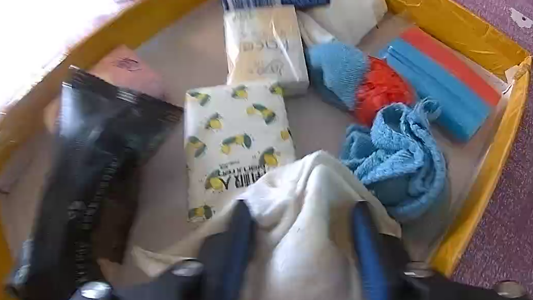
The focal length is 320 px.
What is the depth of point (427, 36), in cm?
20.2
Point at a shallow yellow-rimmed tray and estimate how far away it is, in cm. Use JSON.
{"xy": [446, 19], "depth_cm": 19.8}
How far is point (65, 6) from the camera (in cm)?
155.9
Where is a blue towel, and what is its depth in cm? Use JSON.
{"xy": [397, 161], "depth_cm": 12.7}
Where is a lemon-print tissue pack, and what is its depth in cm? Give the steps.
Location: (238, 135)
Edges: (185, 153), (293, 148)
Apparent size = √((293 − 185)² + (153 − 148)²) = 108 px
Physical size ≈ 5.1 cm
Depth = focal length × physical size ÷ apparent size = 320 × 5.1 ÷ 108 = 15.1 cm
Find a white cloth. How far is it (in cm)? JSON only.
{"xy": [300, 287], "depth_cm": 9.3}
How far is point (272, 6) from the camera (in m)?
0.20
